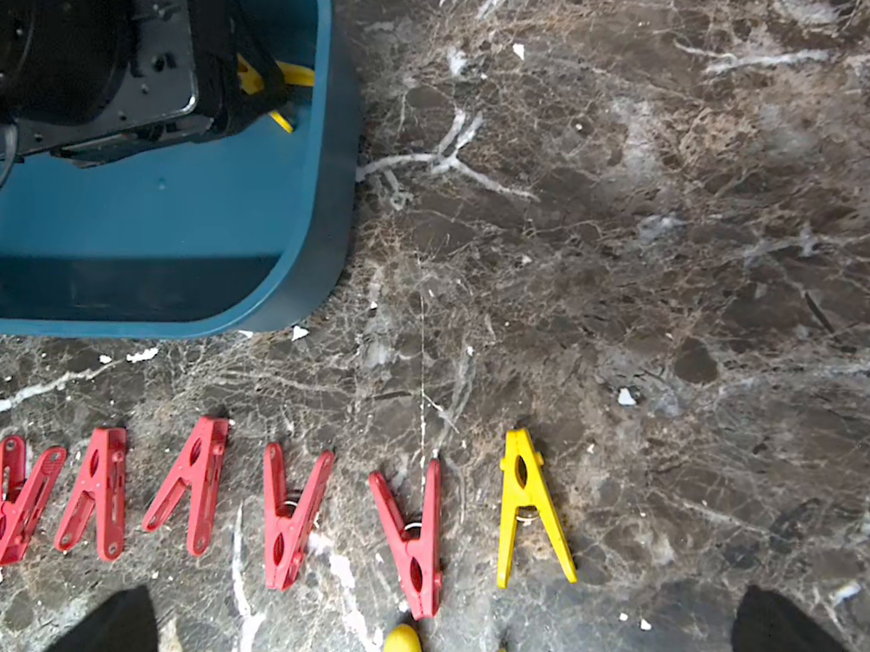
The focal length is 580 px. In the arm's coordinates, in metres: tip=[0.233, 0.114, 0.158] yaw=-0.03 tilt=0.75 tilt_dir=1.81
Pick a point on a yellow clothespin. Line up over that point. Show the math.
Yellow clothespin: pixel (521, 467)
Where the gripper would land: (531, 512)
Offset right in the image: about -0.004 m
Offset up in the image: about 0.017 m
Image right, in the arm's axes = (cos(yaw), sin(yaw)) = (cos(-0.03), sin(-0.03)) = (1.000, -0.030)
Image up, in the arm's axes = (-sin(yaw), cos(yaw)) = (0.030, 1.000)
Move = offset right * image right + offset up * image up = -0.004 * (1.000, -0.030) + 0.017 * (0.030, 1.000) = (-0.003, 0.017) m
New position = tip + move = (0.233, 0.114) + (-0.003, 0.017) = (0.230, 0.131) m
Distance to move = sqrt((-0.003)^2 + 0.017^2) = 0.017 m
Lined up already (within 0.02 m)? 0.017 < 0.02, so yes
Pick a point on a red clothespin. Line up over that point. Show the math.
Red clothespin: pixel (193, 474)
Where the gripper would land: (531, 512)
Offset right in the image: about -0.149 m
Offset up in the image: about 0.012 m
Image right, in the arm's axes = (cos(yaw), sin(yaw)) = (cos(-0.03), sin(-0.03)) = (1.000, -0.030)
Image up, in the arm's axes = (-sin(yaw), cos(yaw)) = (0.030, 1.000)
Move = offset right * image right + offset up * image up = -0.149 * (1.000, -0.030) + 0.012 * (0.030, 1.000) = (-0.149, 0.016) m
New position = tip + move = (0.233, 0.114) + (-0.149, 0.016) = (0.084, 0.130) m
Distance to move = sqrt((-0.149)^2 + 0.016^2) = 0.150 m
Lined up already (within 0.02 m)? 0.150 >= 0.02, so no
